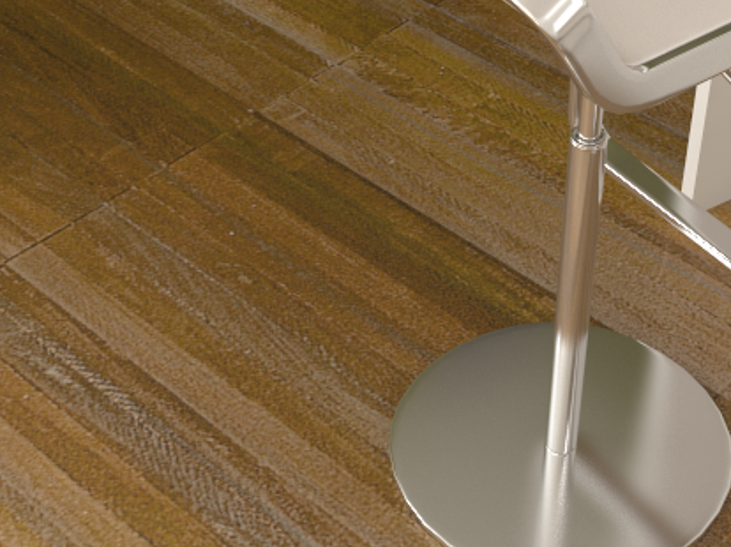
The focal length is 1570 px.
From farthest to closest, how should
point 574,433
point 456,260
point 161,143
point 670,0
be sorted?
point 161,143 → point 456,260 → point 574,433 → point 670,0

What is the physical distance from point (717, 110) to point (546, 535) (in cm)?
66

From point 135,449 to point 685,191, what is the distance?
0.85 meters

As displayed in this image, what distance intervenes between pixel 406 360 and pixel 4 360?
1.71ft

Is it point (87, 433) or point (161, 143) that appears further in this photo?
point (161, 143)

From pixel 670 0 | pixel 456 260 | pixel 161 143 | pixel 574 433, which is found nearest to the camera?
pixel 670 0

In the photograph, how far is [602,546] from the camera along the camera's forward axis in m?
1.79

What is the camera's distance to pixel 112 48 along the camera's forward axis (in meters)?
2.57

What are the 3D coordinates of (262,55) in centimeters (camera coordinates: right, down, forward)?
(-17, -35, 254)

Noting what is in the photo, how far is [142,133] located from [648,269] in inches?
31.5

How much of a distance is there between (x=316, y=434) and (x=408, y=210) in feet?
1.44

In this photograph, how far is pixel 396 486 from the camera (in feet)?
6.18

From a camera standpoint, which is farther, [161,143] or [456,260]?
[161,143]

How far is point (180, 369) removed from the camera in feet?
6.68

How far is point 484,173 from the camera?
7.58 feet

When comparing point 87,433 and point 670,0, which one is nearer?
point 670,0

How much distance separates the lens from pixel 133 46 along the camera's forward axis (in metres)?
2.57

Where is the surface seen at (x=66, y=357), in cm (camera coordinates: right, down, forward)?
(-39, 11, 206)

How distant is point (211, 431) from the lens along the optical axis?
6.42 feet

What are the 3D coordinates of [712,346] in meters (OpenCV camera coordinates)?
(0.46, 0.10, 2.04)

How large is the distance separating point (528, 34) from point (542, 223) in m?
0.47

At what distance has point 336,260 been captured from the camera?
85.9 inches

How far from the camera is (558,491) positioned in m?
1.86
